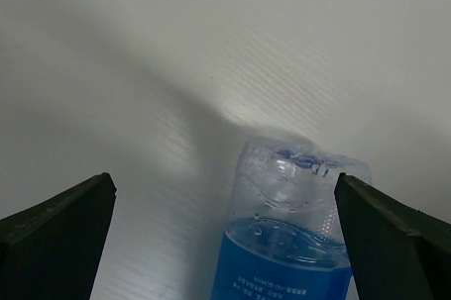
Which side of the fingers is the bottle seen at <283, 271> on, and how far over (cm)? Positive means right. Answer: 2.5
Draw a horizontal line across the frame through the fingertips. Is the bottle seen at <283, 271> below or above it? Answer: below
